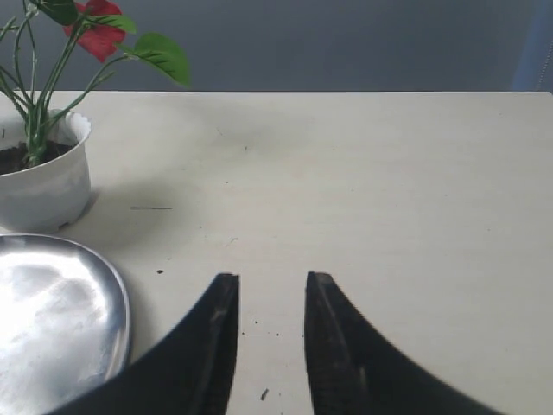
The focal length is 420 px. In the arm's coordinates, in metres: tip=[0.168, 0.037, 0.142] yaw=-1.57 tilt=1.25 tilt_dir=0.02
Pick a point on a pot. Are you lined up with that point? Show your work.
Pot: at (43, 186)
Spot straight below the gripper: below the picture
Offset right in the picture ≈ -0.203 m
Offset up in the picture ≈ 0.215 m
Picture right, in the arm's axes = (cos(yaw), sin(yaw)) = (cos(-1.57), sin(-1.57)) = (0.001, -1.000)
Picture up, in the arm's axes = (-sin(yaw), cos(yaw)) = (1.000, 0.001)
Move = offset right × picture right + offset up × picture up = -0.203 × (0.001, -1.000) + 0.215 × (1.000, 0.001) = (0.215, 0.203) m
Goal = tip + move = (0.168, 0.037) + (0.215, 0.203) = (0.383, 0.240) m
Distance to move = √(0.215² + 0.203²) = 0.296 m
Lined up (within 0.02 m)? 0.296 ≥ 0.02, so no
